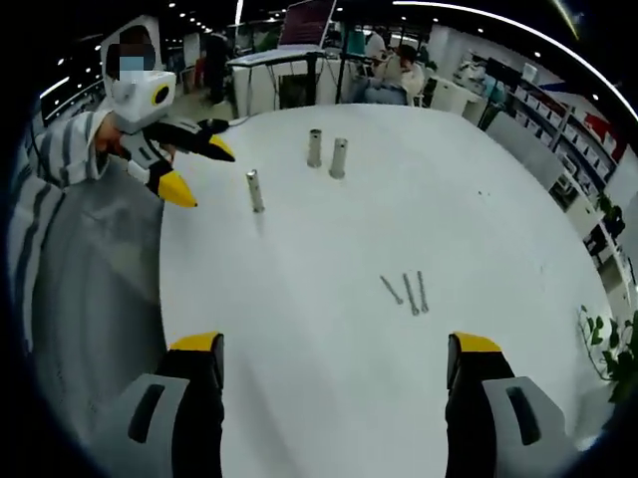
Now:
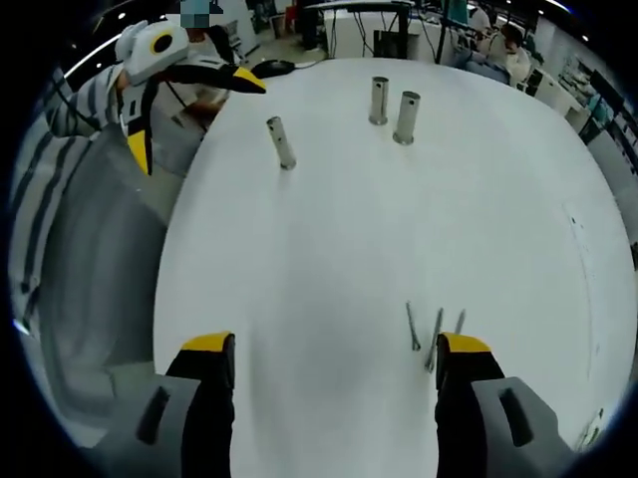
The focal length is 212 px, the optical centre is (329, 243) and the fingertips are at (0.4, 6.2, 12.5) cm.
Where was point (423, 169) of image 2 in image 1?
[358, 193]
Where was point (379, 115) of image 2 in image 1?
[316, 159]
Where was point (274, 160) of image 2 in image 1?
[245, 207]
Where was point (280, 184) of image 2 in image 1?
[257, 225]
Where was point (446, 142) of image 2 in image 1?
[369, 170]
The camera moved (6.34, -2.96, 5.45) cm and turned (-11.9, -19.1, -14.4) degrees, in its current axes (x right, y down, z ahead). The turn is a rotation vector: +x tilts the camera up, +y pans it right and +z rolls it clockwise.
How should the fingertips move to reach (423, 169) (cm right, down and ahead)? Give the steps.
Match in image 1: (358, 193)
Lens distortion: too large to triangulate
Estimated depth ≈ 20.5 cm
Right of the camera ≈ 10.2 cm
Down from the camera ≈ -8.1 cm
Offset = (right, down, depth) − fingertips = (10.2, -8.1, 20.5) − (0.4, 6.2, 12.5) = (9.8, -14.3, 8.0) cm
Between the fingers? no
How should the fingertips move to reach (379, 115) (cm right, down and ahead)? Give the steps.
Match in image 1: (316, 159)
Lens distortion: too large to triangulate
Estimated depth ≈ 22.8 cm
Right of the camera ≈ 6.3 cm
Down from the camera ≈ -16.4 cm
Offset = (right, down, depth) − fingertips = (6.3, -16.4, 22.8) − (0.4, 6.2, 12.5) = (5.9, -22.6, 10.3) cm
Between the fingers? no
